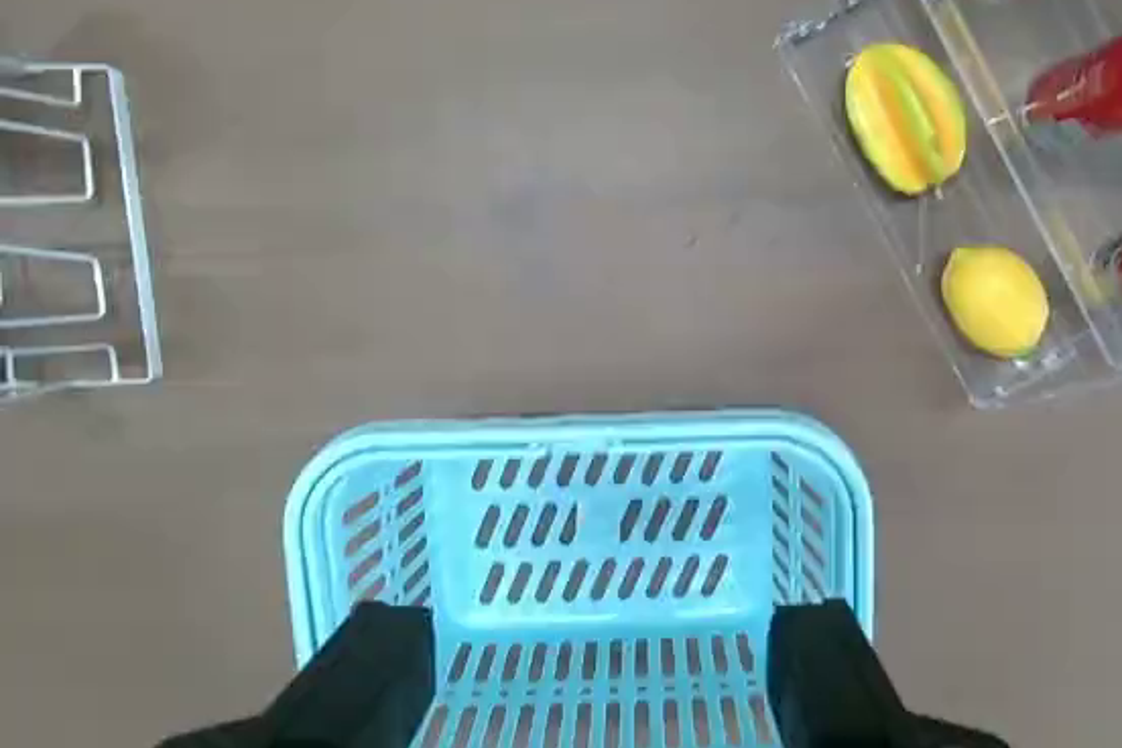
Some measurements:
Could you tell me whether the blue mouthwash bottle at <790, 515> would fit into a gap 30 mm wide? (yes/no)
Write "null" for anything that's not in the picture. null
Does this frame include the small yellow fruit? (yes/no) Yes.
